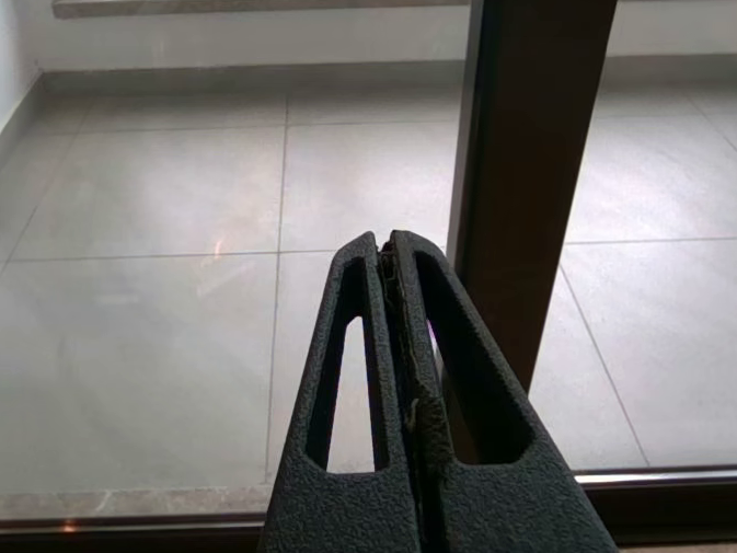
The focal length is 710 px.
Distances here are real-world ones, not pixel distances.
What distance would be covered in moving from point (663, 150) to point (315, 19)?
3.107 feet

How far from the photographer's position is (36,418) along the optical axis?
1182 millimetres

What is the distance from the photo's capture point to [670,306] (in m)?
1.38

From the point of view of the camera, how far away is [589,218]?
152.5 centimetres

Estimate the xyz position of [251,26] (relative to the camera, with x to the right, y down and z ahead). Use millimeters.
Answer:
(-320, -678, 1897)

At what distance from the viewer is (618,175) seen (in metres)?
1.63

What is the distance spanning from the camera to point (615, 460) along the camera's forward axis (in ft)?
3.65

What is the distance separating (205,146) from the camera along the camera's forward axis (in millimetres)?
1728

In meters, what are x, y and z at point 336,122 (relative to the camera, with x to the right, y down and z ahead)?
(-0.083, -0.392, 1.791)

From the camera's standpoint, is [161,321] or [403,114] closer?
[161,321]

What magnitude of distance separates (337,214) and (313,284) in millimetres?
233

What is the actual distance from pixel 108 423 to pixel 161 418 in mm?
91

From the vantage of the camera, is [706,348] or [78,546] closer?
[78,546]

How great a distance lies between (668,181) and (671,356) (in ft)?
1.67

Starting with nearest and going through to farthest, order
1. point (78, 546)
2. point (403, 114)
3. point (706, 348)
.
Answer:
point (78, 546) < point (706, 348) < point (403, 114)

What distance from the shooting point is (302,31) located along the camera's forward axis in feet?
6.28

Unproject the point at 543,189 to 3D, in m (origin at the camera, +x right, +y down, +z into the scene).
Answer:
(0.148, -0.074, 0.609)

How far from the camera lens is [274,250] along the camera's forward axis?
1464mm

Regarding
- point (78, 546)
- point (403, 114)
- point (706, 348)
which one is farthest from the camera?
point (403, 114)

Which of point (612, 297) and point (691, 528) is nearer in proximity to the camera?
point (691, 528)

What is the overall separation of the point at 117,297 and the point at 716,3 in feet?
5.61

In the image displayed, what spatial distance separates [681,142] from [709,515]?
105.6 centimetres

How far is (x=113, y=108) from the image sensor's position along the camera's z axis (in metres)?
1.84
